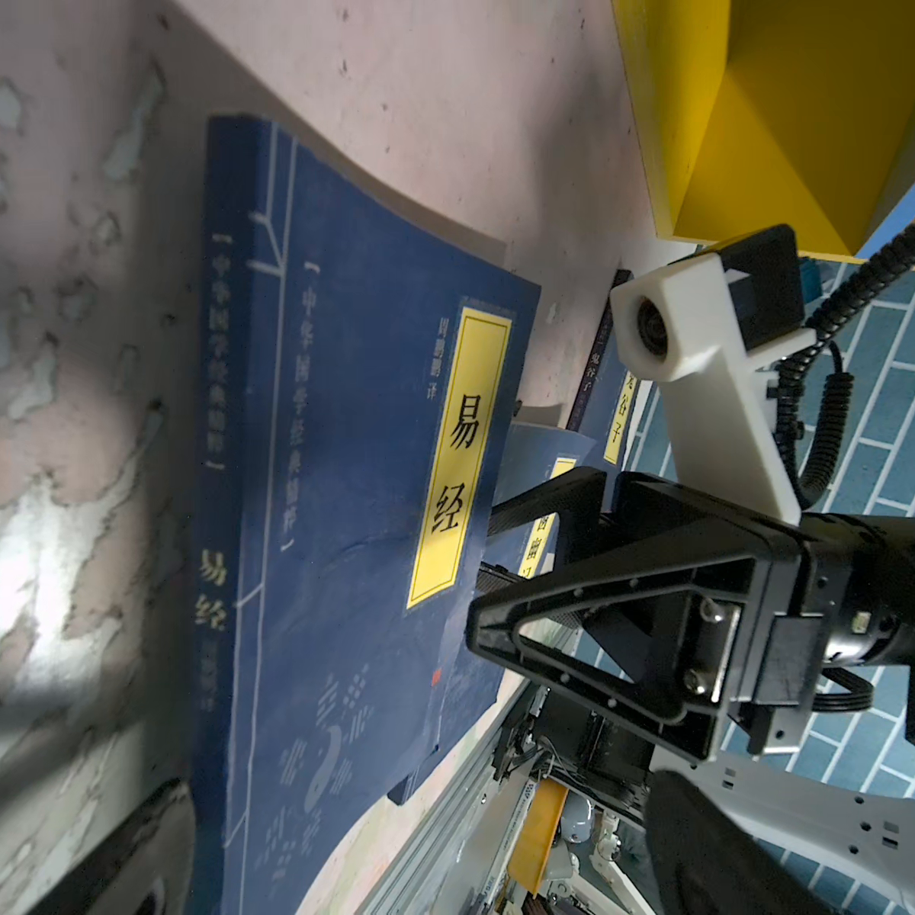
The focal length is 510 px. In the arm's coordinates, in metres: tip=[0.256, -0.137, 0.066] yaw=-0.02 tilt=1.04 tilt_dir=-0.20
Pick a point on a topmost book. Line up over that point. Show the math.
Topmost book: pixel (364, 329)
Spot straight below the gripper: (287, 694)
Offset right in the picture ≈ 0.037 m
Offset up in the picture ≈ 0.063 m
Picture right, in the arm's axes = (cos(yaw), sin(yaw)) = (cos(-0.02), sin(-0.02)) = (1.000, -0.020)
Picture up, in the arm's axes = (-sin(yaw), cos(yaw)) = (0.020, 1.000)
Move = offset right × picture right + offset up × picture up = 0.037 × (1.000, -0.020) + 0.063 × (0.020, 1.000) = (0.038, 0.062) m
New position = tip + move = (0.256, -0.137) + (0.038, 0.062) = (0.294, -0.075) m
Distance to move = √(0.038² + 0.062²) = 0.073 m
Lined up already (within 0.02 m)? 0.073 ≥ 0.02, so no
